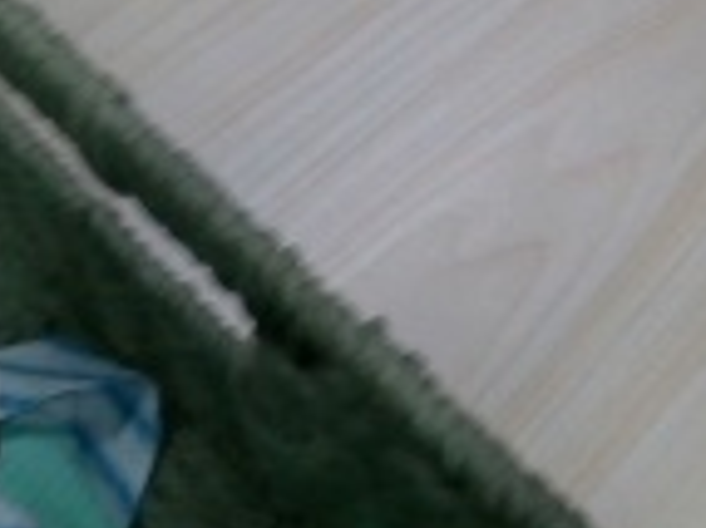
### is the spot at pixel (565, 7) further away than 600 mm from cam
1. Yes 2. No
2

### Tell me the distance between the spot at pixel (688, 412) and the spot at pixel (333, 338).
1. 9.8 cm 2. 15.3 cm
2

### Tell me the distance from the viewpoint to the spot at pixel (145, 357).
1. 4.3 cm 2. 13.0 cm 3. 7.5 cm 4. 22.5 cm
4

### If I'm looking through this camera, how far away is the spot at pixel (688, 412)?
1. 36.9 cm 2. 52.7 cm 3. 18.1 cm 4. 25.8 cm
4

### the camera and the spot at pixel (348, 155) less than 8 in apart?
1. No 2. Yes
1

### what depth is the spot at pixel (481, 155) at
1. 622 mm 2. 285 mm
2

